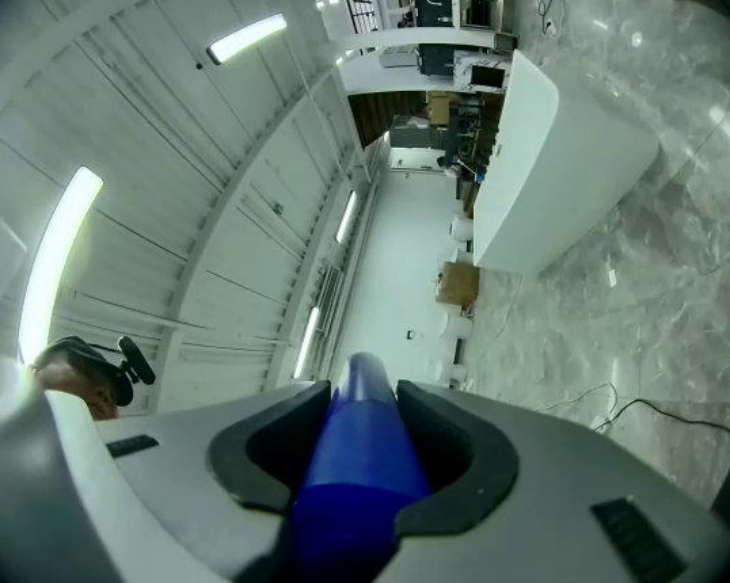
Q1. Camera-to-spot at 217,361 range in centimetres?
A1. 187 centimeters.

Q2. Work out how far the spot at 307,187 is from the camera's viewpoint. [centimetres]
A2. 285 centimeters.

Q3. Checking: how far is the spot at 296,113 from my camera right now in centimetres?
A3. 191 centimeters.

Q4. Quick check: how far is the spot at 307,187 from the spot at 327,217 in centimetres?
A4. 61 centimeters.

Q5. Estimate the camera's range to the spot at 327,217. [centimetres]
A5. 329 centimeters.

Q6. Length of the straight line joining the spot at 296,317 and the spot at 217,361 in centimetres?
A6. 124 centimeters.

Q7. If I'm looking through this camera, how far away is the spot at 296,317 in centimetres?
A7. 290 centimeters.

